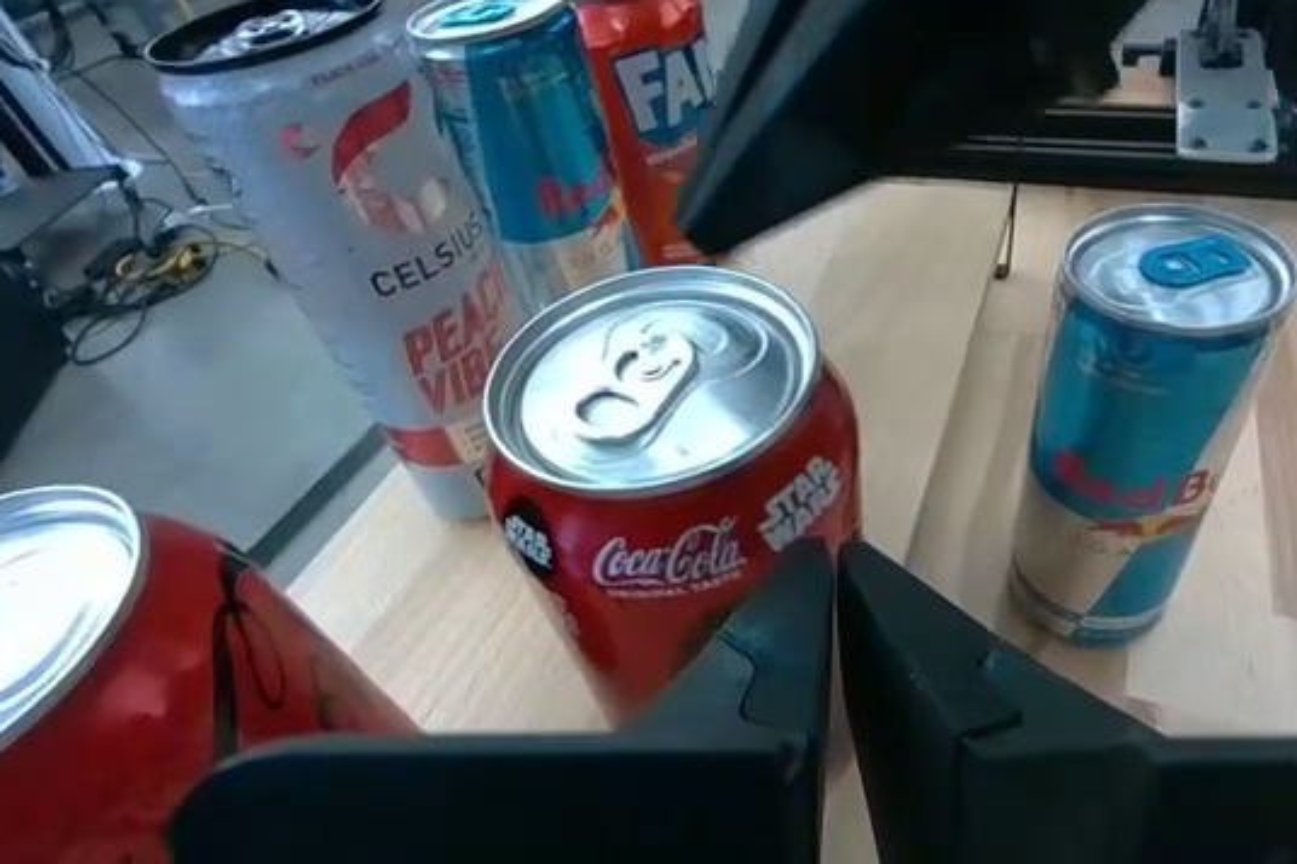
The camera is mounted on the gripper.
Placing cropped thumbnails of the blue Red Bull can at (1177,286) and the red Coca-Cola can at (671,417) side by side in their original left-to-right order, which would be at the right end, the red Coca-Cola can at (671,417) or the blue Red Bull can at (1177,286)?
the blue Red Bull can
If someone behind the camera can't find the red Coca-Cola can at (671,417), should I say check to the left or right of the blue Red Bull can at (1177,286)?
left
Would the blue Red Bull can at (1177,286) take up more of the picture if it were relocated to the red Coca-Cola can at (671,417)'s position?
yes
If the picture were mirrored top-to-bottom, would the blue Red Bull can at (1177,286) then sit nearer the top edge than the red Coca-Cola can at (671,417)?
no
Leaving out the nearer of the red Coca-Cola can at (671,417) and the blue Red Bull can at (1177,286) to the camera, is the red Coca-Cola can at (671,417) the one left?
no
